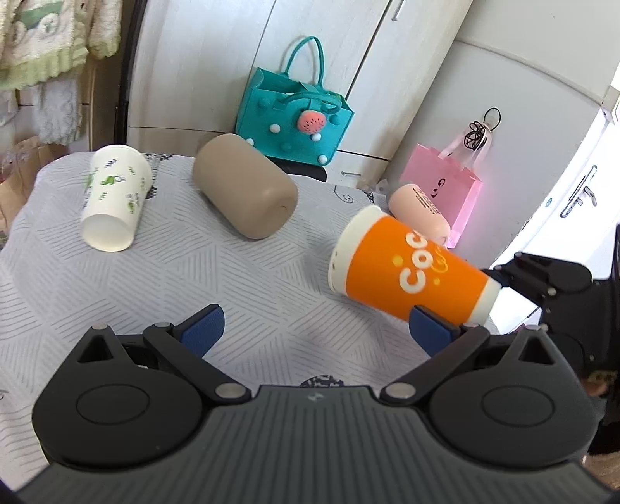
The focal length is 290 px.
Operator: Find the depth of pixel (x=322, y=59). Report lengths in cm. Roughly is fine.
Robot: About 75 centimeters
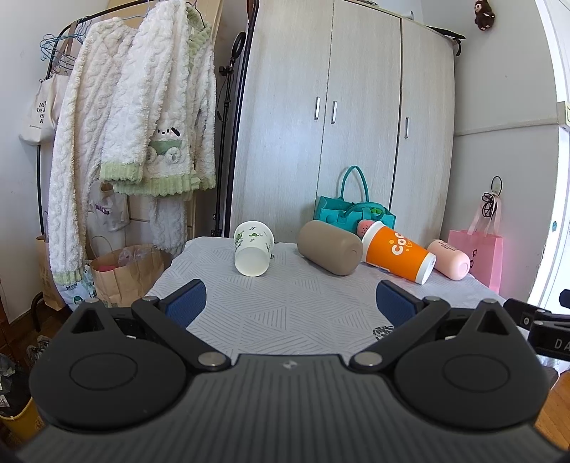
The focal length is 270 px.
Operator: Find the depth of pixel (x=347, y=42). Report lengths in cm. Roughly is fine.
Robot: About 97 centimeters
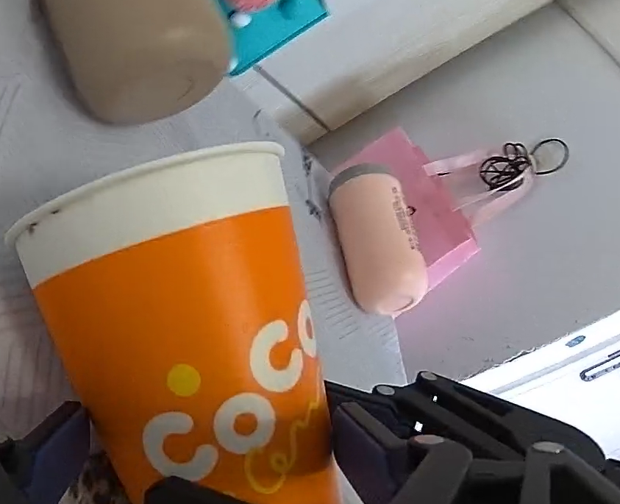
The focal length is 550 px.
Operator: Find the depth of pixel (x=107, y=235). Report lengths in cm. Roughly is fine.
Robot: About 12 centimeters
